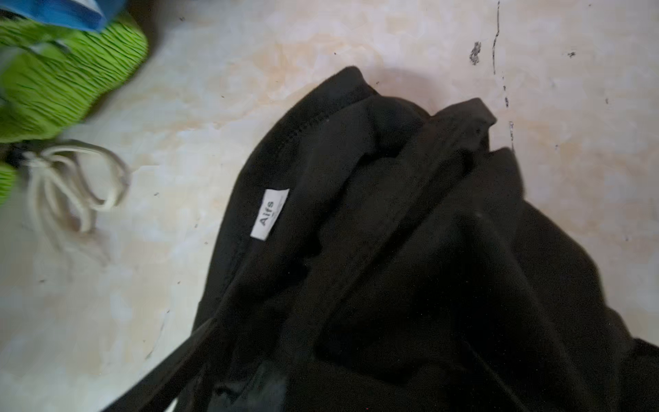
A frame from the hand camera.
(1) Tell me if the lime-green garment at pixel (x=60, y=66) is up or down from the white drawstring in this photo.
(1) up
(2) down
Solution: 1
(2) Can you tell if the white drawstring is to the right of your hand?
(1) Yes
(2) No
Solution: 2
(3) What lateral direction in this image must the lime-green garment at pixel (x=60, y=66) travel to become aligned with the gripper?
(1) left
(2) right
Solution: 2
